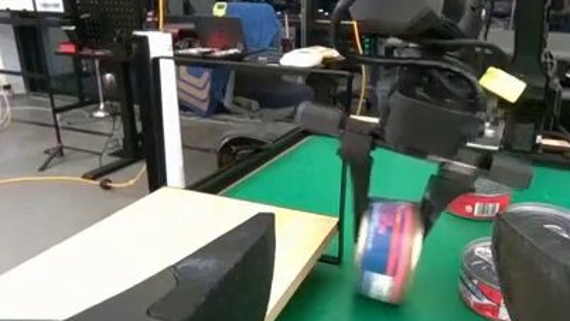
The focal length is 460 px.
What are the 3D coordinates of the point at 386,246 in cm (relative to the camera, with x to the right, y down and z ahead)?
(7.5, 6.3, 32.7)

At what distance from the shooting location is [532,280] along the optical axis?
8.3 cm

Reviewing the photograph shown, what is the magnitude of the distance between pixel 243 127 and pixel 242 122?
4.2 centimetres

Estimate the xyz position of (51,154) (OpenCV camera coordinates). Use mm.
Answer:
(-1452, -37, 3082)

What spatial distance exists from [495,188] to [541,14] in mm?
242

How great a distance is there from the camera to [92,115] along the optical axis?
3840 mm

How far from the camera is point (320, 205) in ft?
1.789

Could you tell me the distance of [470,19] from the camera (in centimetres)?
30.5

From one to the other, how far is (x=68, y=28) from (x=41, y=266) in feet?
7.983

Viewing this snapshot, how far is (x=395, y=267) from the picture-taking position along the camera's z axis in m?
0.327

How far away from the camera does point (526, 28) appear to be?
56.4 cm

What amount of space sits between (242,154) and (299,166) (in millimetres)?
87

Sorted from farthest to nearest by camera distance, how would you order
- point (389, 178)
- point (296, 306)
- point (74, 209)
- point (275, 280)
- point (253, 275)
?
1. point (74, 209)
2. point (389, 178)
3. point (296, 306)
4. point (275, 280)
5. point (253, 275)

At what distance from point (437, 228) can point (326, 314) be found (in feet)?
0.621

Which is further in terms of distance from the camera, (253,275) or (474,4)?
(474,4)

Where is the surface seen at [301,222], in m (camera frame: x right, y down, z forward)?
(0.016, 0.055, 0.409)

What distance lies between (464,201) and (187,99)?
3183 mm

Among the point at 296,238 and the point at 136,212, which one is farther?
the point at 136,212

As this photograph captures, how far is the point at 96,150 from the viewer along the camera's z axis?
317.8 centimetres

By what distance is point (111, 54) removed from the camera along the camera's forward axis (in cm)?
239.5

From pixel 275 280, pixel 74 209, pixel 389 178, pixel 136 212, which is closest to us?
pixel 275 280

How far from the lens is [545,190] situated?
574mm

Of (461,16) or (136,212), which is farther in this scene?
(136,212)
